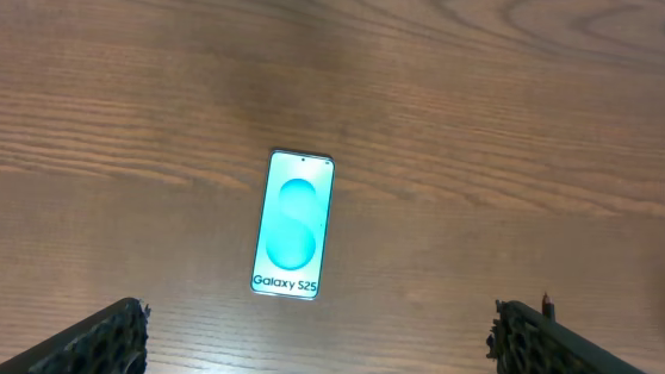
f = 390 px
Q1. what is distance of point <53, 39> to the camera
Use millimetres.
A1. 387

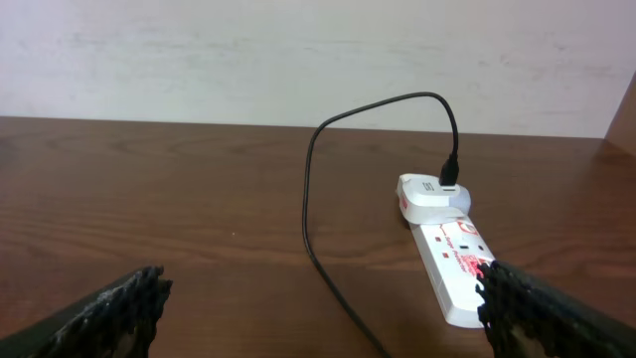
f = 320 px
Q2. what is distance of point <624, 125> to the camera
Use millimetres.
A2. 583

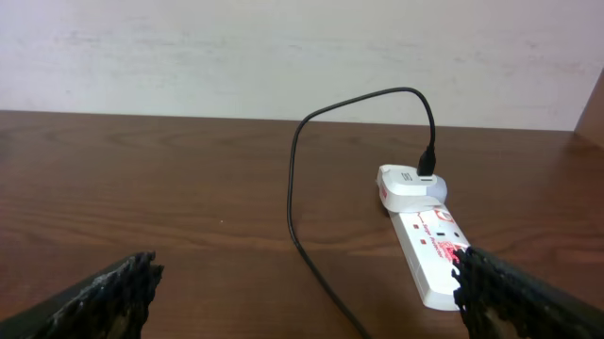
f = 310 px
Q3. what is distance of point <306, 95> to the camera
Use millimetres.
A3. 595

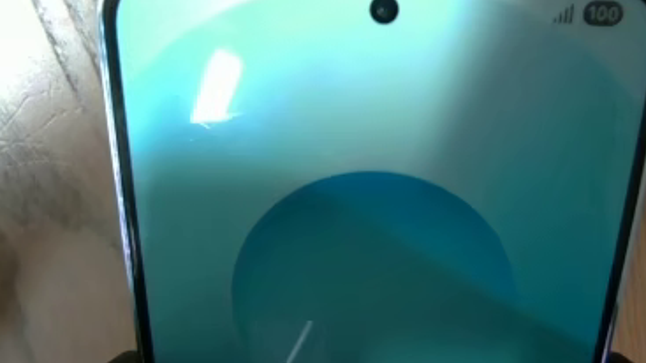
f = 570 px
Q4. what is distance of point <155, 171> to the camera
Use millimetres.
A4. 79

